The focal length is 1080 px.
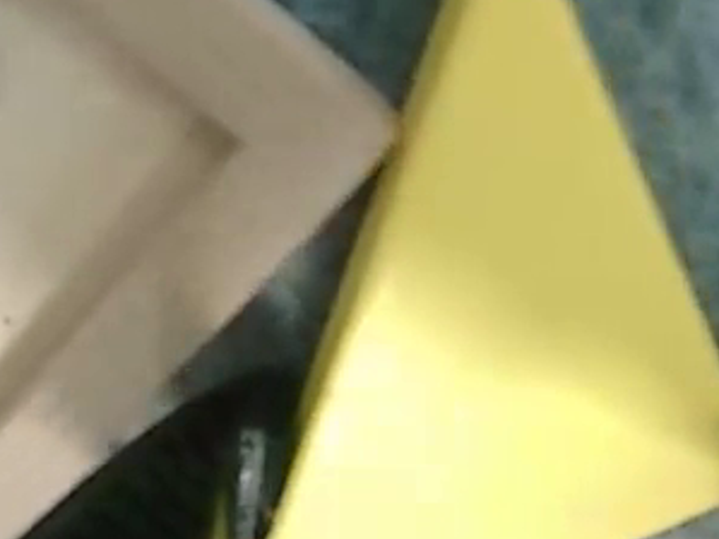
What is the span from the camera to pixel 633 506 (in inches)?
4.39

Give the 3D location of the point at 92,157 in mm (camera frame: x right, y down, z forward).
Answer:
(-26, -11, 106)

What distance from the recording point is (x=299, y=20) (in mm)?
100

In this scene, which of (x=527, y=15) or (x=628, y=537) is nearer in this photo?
(x=527, y=15)

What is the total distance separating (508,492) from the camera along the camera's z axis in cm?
11.0

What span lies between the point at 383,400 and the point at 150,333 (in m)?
0.024

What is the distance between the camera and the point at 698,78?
0.100 m

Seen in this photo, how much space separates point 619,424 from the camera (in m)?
0.107

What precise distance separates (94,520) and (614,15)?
2.51 inches

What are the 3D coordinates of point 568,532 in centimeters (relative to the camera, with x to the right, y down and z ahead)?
(2.2, 2.7, 11.3)

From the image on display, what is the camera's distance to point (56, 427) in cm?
11.3

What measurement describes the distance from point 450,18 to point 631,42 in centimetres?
1.9

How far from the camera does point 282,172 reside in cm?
9.8

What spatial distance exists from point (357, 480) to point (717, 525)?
0.146 ft

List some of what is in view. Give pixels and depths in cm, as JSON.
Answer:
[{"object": "yellow triangle", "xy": [510, 342], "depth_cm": 10.2}]

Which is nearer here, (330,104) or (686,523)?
(330,104)

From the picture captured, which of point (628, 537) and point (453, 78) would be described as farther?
point (628, 537)

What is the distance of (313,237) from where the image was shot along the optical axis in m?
0.111
